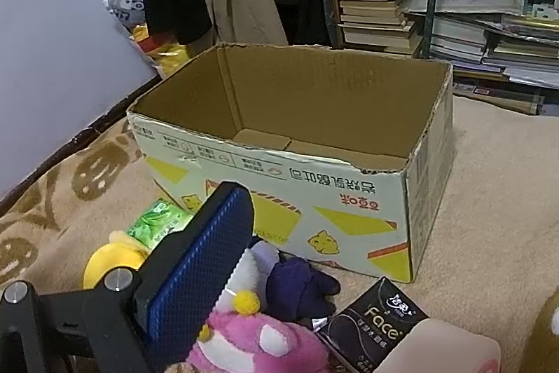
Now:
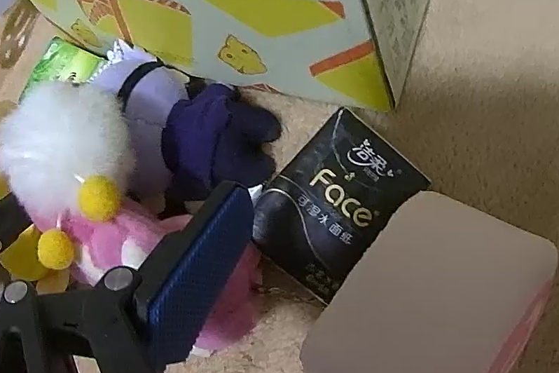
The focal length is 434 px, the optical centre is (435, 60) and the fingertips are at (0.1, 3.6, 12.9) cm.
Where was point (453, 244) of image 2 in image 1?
[443, 338]
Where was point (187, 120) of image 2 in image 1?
[284, 274]
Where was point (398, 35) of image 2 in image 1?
[418, 241]
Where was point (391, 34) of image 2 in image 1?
[415, 240]
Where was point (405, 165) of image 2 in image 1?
[417, 309]
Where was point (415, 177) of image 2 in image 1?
[422, 315]
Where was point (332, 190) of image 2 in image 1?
[377, 318]
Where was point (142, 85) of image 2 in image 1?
[259, 251]
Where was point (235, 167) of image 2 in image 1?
[311, 305]
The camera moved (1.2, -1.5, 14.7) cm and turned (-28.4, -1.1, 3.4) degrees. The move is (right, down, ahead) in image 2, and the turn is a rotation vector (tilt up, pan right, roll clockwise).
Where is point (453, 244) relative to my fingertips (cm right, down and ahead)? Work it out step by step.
Same point in image 1: (443, 338)
Lens distortion: too large to triangulate
Depth: about 12.2 cm
Right of the camera: about 0.5 cm
Down from the camera: about 5.5 cm
Offset = (right, down, depth) - fingertips = (0.5, 5.5, 12.2) - (0.1, 3.6, 12.9) = (0.4, 1.9, -0.7) cm
Is that point where the fingertips would close? maybe
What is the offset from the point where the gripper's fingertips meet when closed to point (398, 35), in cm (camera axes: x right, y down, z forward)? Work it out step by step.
Same point in image 1: (418, 241)
Lens distortion: large, but it has little effect on this depth
Corrected for the turn = (418, 241) rotated by (28.4, 1.1, -3.4) degrees = (431, 17)
Parallax in x = 431 - 398 = 33 px
Pixels from centre = 431 - 435 = -4 px
Depth = (focal length * move right - pixels from centre * move ahead) / parallax = (434 * 1.2 - (-4) * 14.7) / 33 = (520.8 - (-58.8)) / 33 = 579.6 / 33 = 17.6 cm
Right of the camera = (x - centre x) * depth / focal length = (398 - 435) * 17.6 / 434 = -1.5 cm
Down from the camera = (y - centre y) * depth / focal length = (35 - 60) * 17.6 / 434 = -1.0 cm
Offset = (right, down, depth) - fingertips = (-1.5, -1.0, 17.6) - (0.1, 3.6, 12.9) = (-1.6, -4.6, 4.7) cm
Is that point where the fingertips would close? no
